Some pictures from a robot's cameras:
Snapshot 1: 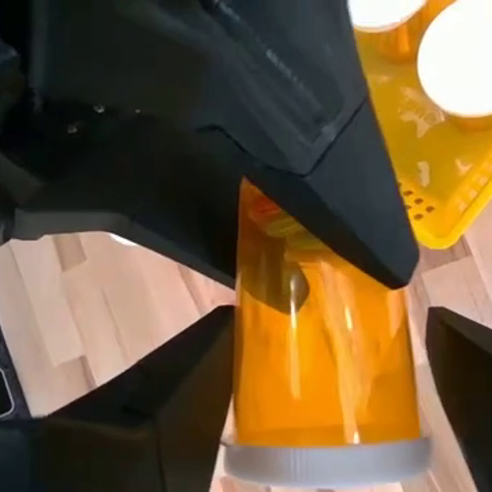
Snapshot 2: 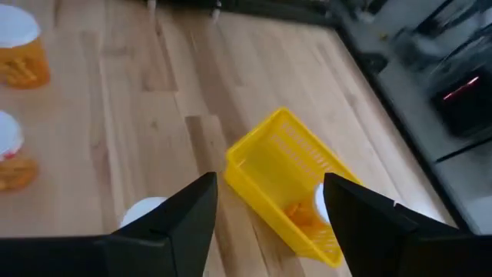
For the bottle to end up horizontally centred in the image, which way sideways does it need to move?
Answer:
right
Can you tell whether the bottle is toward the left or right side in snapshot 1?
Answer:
right
